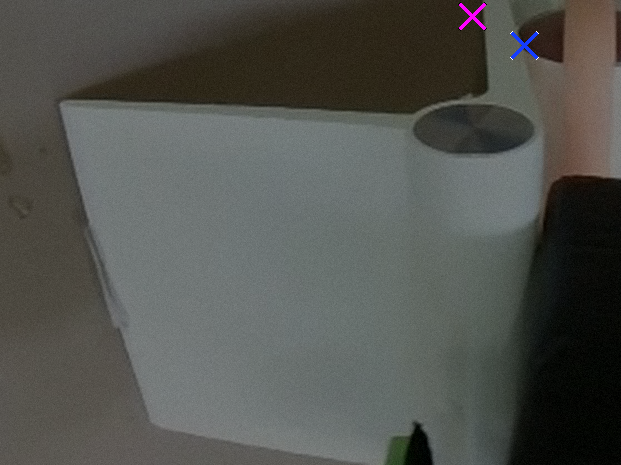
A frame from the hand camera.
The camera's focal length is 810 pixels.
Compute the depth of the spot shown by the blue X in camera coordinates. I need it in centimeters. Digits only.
19.1
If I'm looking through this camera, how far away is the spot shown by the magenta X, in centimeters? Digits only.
23.2
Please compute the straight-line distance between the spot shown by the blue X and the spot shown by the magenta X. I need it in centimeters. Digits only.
4.5
